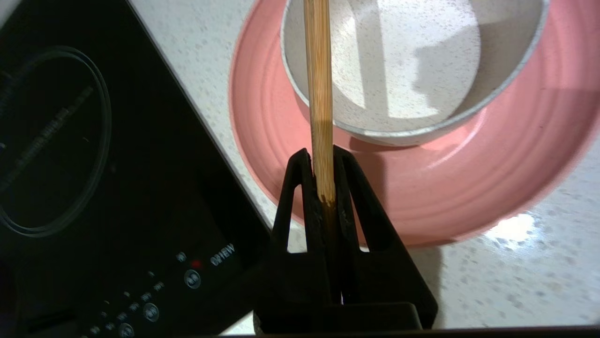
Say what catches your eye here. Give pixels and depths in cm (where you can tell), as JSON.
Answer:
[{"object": "black induction hob", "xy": [93, 188], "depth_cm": 27.8}, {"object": "pale-pink plate", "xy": [422, 188]}, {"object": "cream-white bowl", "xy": [408, 71]}, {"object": "light wooden chopsticks", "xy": [319, 93]}]

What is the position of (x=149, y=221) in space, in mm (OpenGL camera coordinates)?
(-123, -40, -248)

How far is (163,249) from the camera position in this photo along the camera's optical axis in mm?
239

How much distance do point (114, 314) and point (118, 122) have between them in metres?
0.165

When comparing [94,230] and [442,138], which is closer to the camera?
[442,138]

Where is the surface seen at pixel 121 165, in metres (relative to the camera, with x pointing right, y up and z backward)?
(-0.158, 0.006, -0.268)

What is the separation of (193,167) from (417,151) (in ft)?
0.542

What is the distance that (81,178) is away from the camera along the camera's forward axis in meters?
0.285

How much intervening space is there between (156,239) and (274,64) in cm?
16.5

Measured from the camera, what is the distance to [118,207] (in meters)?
0.263

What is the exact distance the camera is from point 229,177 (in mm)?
226

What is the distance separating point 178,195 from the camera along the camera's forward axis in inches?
9.48

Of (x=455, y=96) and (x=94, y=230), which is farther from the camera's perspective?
(x=94, y=230)

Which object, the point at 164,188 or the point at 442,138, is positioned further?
the point at 164,188

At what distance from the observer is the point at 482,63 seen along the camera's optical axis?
0.173m

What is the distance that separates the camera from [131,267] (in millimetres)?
249

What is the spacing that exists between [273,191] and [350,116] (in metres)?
0.072

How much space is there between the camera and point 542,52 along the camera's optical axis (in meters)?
0.161
